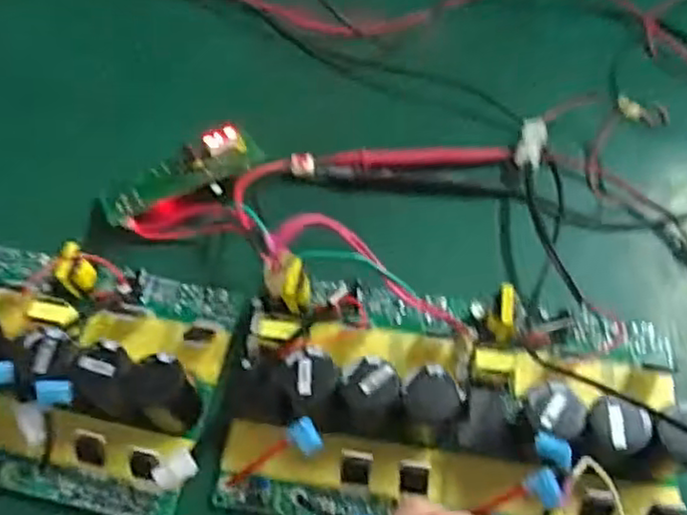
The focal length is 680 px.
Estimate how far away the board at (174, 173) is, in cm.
44.9
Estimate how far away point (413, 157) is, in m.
0.457
